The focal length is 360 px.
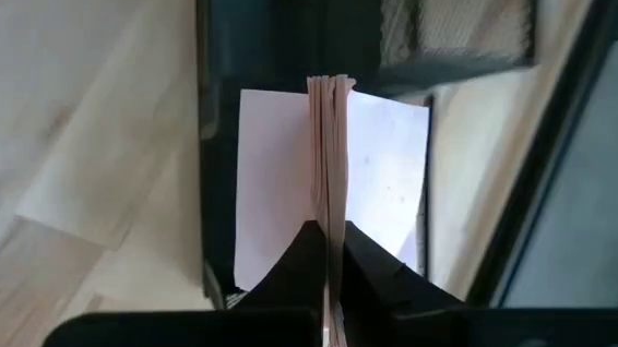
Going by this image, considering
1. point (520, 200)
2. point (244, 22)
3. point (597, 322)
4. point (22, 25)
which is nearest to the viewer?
point (597, 322)

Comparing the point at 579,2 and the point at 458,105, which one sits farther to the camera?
the point at 579,2

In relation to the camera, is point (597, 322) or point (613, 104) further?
point (613, 104)

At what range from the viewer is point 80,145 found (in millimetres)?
149

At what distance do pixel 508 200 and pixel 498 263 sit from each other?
0.159 ft

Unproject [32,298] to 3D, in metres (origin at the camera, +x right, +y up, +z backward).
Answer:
(-0.118, -0.053, -0.146)

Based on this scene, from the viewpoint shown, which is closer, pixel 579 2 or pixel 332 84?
pixel 332 84

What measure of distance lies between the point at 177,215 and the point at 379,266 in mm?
123

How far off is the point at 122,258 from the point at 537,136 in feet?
0.964

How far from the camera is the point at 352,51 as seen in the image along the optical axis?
0.649ft

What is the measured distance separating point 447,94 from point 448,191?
6.5 cm

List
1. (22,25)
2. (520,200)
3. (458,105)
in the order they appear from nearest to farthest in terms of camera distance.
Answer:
(22,25) < (458,105) < (520,200)

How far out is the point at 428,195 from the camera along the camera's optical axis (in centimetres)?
23.5

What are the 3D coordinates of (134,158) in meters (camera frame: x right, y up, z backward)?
(-0.079, 0.007, -0.159)

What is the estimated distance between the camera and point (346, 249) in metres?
0.084

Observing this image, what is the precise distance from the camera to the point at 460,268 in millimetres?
253

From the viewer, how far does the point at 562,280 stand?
30.6 cm

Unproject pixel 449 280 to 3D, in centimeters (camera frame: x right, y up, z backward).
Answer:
(9.8, -7.5, -25.0)

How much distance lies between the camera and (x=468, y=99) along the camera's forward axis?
9.55 inches

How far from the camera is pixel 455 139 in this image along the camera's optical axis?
24.1 cm

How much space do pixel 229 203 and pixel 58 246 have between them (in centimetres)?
7.6

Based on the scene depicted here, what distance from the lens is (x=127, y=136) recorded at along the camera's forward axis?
0.156 meters

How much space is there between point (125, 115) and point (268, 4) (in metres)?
0.087
